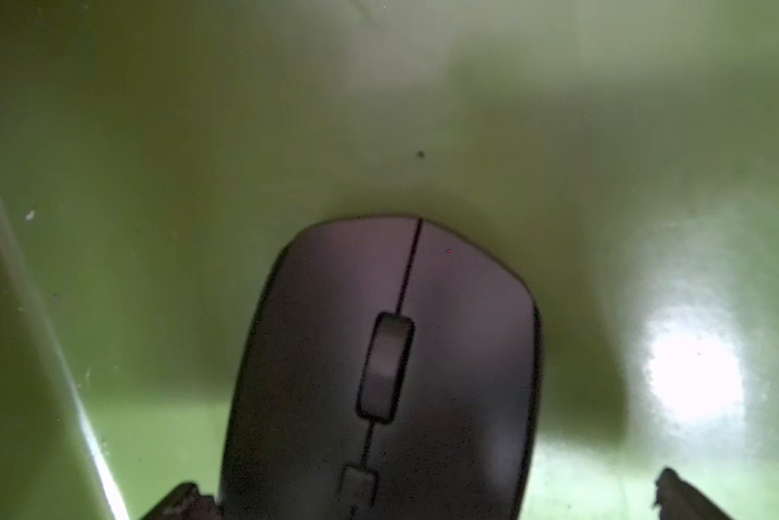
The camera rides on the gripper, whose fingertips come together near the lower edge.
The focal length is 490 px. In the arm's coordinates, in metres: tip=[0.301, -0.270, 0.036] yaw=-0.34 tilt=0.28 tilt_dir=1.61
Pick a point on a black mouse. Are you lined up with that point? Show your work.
Black mouse: pixel (379, 433)
Spot straight below the gripper: (428, 504)
Error right in the picture ~ -0.011 m
Error up in the picture ~ 0.012 m
Picture right, in the arm's axes = (cos(yaw), sin(yaw)) = (cos(-0.34), sin(-0.34)) = (0.943, -0.333)
Picture up, in the arm's axes = (-sin(yaw), cos(yaw)) = (0.333, 0.943)
Move = error right * picture right + error up * picture up = -0.011 * (0.943, -0.333) + 0.012 * (0.333, 0.943) = (-0.006, 0.015) m
New position = tip + move = (0.301, -0.270) + (-0.006, 0.015) = (0.295, -0.255) m
Length of the move = sqrt((-0.006)**2 + 0.015**2) = 0.016 m
Lined up (within 0.02 m)? 0.016 < 0.02, so yes
